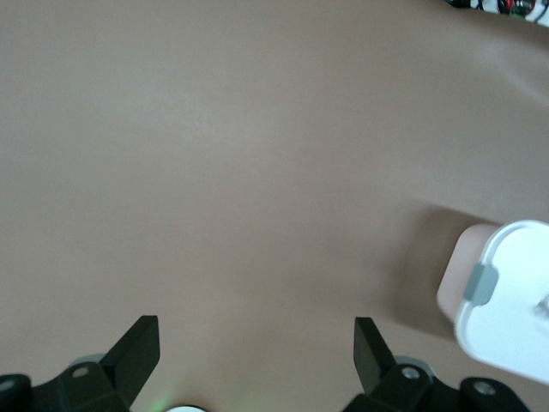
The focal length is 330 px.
Tell me by how much the spot at pixel (x=491, y=44) is farther from the camera than the spot at pixel (x=384, y=366). In centimeters, please. Tell me briefly.
Answer: About 51.2 cm.
Find the difference in distance from the camera, the box at pixel (x=515, y=291) versus the spot at pixel (x=86, y=372). In centimeters, please. Tell me briefly.
Answer: The gap is 41.6 cm.
So how far is the box at pixel (x=515, y=291) from the spot at pixel (x=514, y=163)? In centimeters, please. Tell me briefly.
Answer: ~26.9 cm
Could you tell me how far apart the spot at pixel (x=265, y=383) and the spot at pixel (x=384, y=366) really are? In centimeters, please. Tell me briefly.
Answer: Straight line: 67.6 cm.
How far does the spot at pixel (x=265, y=383) lie from the point of view of this shot? In centimeters, please. Tell me briefly.
Answer: The spot at pixel (x=265, y=383) sits about 70.7 cm away.
What distance separates the spot at pixel (x=108, y=317) from the camera? In centimeters, please. Tell me briefly.
Answer: 70.0 cm, roughly.
